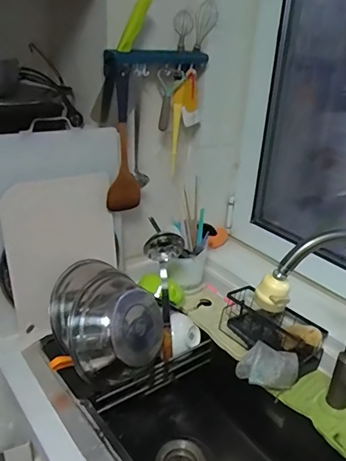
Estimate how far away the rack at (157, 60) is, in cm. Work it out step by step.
Opposite edges: (103, 63), (207, 63)
Real span ~ 23.7 cm
Span in pixels = 207 - 103 = 104 px
Focal length ~ 430 px
Depth = focal length * real span / span in pixels = 430 * 23.7 / 104 = 98.0 cm
